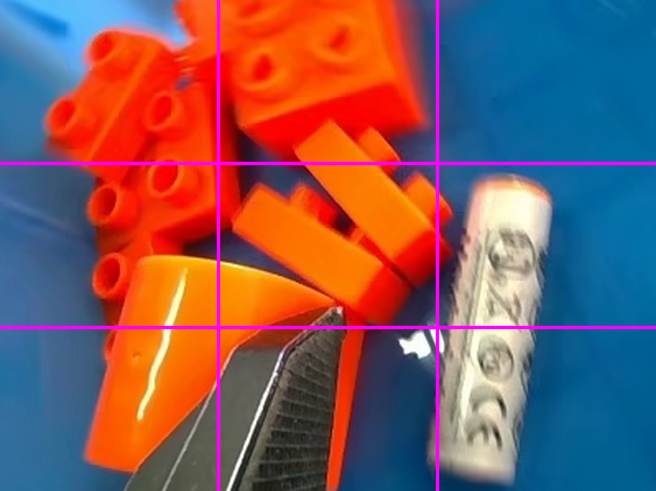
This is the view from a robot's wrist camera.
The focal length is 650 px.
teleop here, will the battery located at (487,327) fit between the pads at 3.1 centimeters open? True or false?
true
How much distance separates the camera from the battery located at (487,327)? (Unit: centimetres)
10.3 centimeters
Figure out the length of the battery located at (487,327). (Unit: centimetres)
5.0 centimeters
